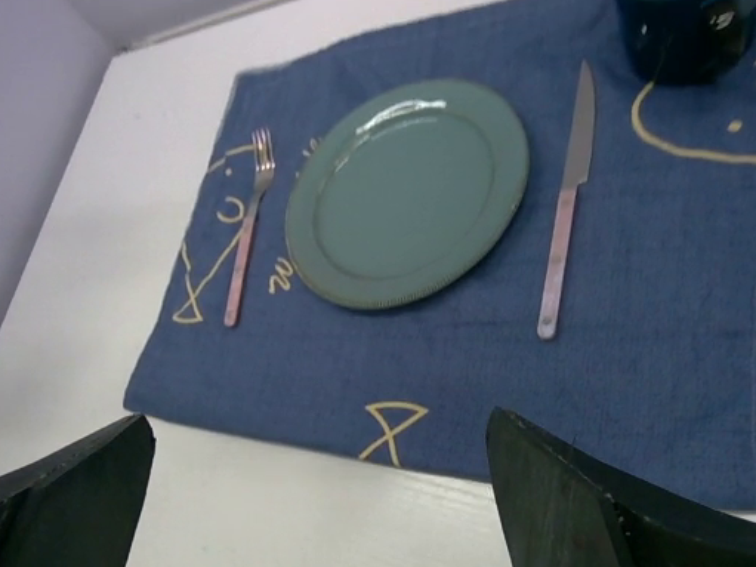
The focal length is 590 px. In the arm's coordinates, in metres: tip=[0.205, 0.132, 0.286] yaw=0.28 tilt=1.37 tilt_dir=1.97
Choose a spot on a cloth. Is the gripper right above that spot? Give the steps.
Cloth: pixel (666, 373)
Where the gripper would land: (547, 548)
Gap right in the image ≈ 0.086 m
Gap up in the image ≈ 0.094 m
Image right, in the arm's axes = (cos(yaw), sin(yaw)) = (cos(0.28), sin(0.28)) = (0.961, 0.276)
Image up, in the arm's axes = (-sin(yaw), cos(yaw)) = (-0.276, 0.961)
Move = gap right × image right + gap up × image up = 0.086 × (0.961, 0.276) + 0.094 × (-0.276, 0.961) = (0.057, 0.114) m
Target = tip + move = (0.205, 0.132) + (0.057, 0.114) = (0.262, 0.246) m
Distance to move = √(0.057² + 0.114²) = 0.127 m
Lined up (within 0.02 m)? 0.127 ≥ 0.02, so no
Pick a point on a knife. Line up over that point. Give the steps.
Knife: pixel (583, 116)
Where the gripper would land: (547, 548)
Gap right in the image ≈ 0.079 m
Gap up in the image ≈ 0.302 m
Image right, in the arm's axes = (cos(yaw), sin(yaw)) = (cos(0.28), sin(0.28)) = (0.961, 0.276)
Image up, in the arm's axes = (-sin(yaw), cos(yaw)) = (-0.276, 0.961)
Move = gap right × image right + gap up × image up = 0.079 × (0.961, 0.276) + 0.302 × (-0.276, 0.961) = (-0.007, 0.312) m
Target = tip + move = (0.205, 0.132) + (-0.007, 0.312) = (0.198, 0.444) m
Distance to move = √((-0.007)² + 0.312²) = 0.312 m
Lined up already (within 0.02 m)? 0.312 ≥ 0.02, so no
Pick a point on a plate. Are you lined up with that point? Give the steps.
Plate: pixel (410, 190)
Where the gripper would land: (547, 548)
Gap right in the image ≈ -0.061 m
Gap up in the image ≈ 0.290 m
Image right, in the arm's axes = (cos(yaw), sin(yaw)) = (cos(0.28), sin(0.28)) = (0.961, 0.276)
Image up, in the arm's axes = (-sin(yaw), cos(yaw)) = (-0.276, 0.961)
Move = gap right × image right + gap up × image up = -0.061 × (0.961, 0.276) + 0.290 × (-0.276, 0.961) = (-0.139, 0.262) m
Target = tip + move = (0.205, 0.132) + (-0.139, 0.262) = (0.066, 0.394) m
Distance to move = √((-0.139)² + 0.262²) = 0.297 m
Lined up (within 0.02 m)? 0.297 ≥ 0.02, so no
